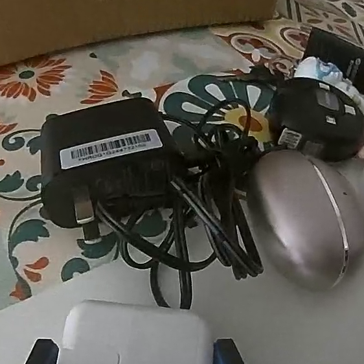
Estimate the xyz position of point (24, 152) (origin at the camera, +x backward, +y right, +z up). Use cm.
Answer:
(-18.2, -7.5, 1.6)

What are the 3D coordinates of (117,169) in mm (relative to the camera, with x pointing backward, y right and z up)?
(-141, -23, 5)

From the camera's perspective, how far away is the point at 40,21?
0.696ft

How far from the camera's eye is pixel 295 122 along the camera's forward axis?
186 millimetres

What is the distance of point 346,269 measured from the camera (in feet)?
0.445

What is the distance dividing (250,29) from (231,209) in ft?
0.672

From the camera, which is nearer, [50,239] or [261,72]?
[50,239]

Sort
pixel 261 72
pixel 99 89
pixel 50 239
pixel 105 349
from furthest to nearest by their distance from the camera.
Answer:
pixel 261 72 → pixel 99 89 → pixel 50 239 → pixel 105 349

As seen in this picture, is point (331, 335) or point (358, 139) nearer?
point (331, 335)

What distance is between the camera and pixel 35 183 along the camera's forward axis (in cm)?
17.0

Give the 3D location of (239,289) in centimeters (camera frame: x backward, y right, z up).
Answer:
(-14.8, 2.2, -4.1)

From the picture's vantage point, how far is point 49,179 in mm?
137

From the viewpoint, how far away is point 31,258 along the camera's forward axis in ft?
0.474

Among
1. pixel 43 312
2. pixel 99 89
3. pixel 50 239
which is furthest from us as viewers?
pixel 99 89

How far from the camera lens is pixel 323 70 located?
222 mm

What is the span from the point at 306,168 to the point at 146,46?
151 millimetres

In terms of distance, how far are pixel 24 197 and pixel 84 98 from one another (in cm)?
7.5

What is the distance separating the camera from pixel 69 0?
21.1 centimetres

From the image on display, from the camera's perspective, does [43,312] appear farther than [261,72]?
No

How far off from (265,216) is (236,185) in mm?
19

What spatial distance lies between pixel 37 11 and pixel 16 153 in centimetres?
9.0

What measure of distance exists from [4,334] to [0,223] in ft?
0.162

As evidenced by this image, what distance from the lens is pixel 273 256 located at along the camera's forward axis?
14.5cm
